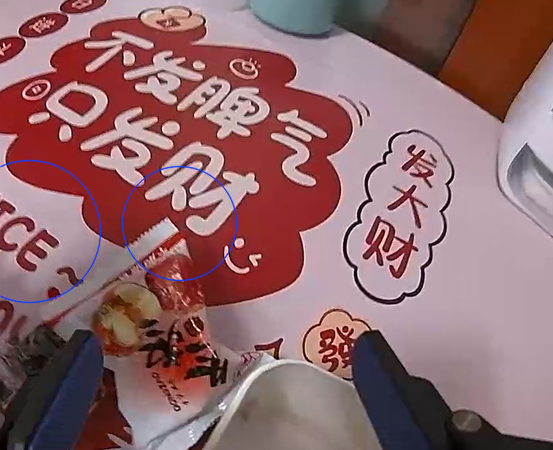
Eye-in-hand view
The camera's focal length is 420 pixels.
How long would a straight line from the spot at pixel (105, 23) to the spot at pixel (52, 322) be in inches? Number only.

14.4

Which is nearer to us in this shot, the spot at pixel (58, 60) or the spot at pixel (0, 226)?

spot at pixel (0, 226)

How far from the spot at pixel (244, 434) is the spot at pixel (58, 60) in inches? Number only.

14.9

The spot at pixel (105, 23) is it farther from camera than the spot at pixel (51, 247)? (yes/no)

Yes.

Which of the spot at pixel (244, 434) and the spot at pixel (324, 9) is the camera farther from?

spot at pixel (324, 9)

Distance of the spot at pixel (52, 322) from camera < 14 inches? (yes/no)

Yes.

